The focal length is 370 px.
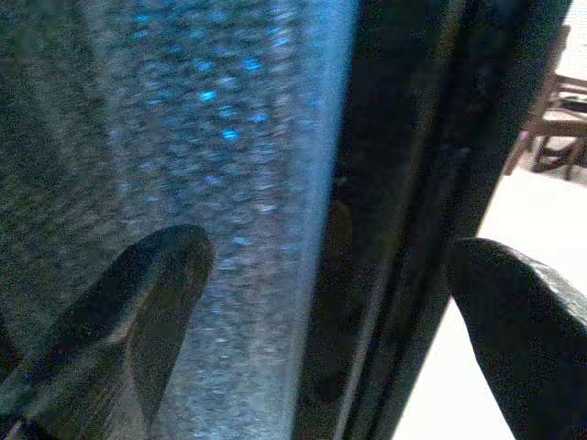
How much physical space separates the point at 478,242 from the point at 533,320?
0.084ft

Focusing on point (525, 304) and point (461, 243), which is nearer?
point (525, 304)

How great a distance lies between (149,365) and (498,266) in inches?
2.87

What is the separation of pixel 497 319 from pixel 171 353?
0.069 metres

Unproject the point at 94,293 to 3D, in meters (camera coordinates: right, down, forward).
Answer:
(-0.033, 0.013, 0.063)

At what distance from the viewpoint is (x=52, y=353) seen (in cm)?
5.4

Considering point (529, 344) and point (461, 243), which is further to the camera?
point (461, 243)

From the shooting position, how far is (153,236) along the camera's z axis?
0.273 ft

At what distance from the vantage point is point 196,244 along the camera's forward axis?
9.0 cm

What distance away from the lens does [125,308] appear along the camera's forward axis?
0.060 meters

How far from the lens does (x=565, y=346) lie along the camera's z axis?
0.061 metres

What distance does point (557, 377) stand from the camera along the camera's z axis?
6.3 cm

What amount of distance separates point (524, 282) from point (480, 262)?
0.014 m

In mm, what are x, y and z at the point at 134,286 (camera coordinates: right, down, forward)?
(-28, 12, 64)

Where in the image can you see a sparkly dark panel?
(230, 137)

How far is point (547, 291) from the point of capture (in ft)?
0.219

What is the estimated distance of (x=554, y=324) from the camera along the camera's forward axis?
0.208 ft
